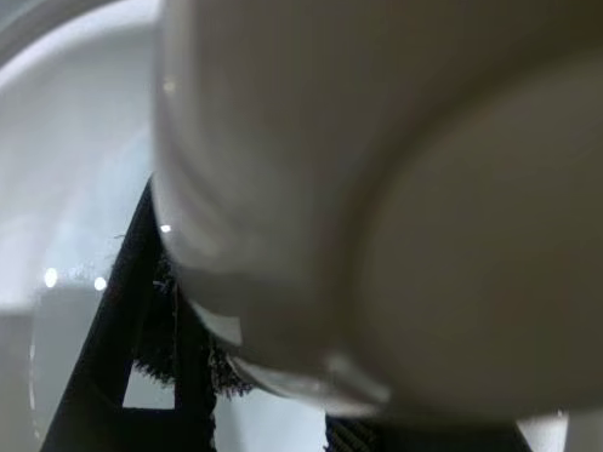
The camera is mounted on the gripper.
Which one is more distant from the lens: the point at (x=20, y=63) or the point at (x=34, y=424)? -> point at (x=34, y=424)
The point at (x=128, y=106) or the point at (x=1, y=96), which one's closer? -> point at (x=1, y=96)
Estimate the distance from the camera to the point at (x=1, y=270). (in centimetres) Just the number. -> 34.2
